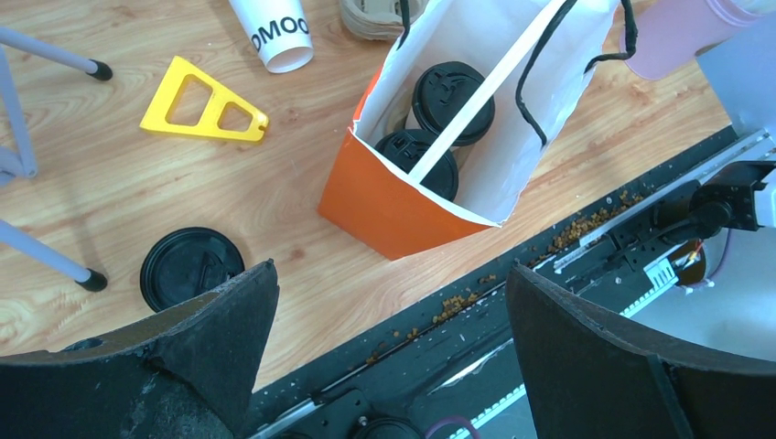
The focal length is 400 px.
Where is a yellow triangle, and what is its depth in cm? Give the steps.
Location: (181, 73)
Opposite edges: (157, 90), (257, 140)
Span in the image = √((257 − 157)² + (140 − 90)²) = 112 px
Real span ≈ 12.1 cm
Distance from the camera = focal length × real span ÷ span in the image = 400 × 12.1 ÷ 112 = 43.2 cm
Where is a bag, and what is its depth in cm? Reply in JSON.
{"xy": [469, 38], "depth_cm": 39.6}
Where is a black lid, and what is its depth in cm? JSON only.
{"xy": [192, 261], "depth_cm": 38.9}
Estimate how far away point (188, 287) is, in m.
0.383
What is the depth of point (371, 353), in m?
0.478
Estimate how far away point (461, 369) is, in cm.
47.9
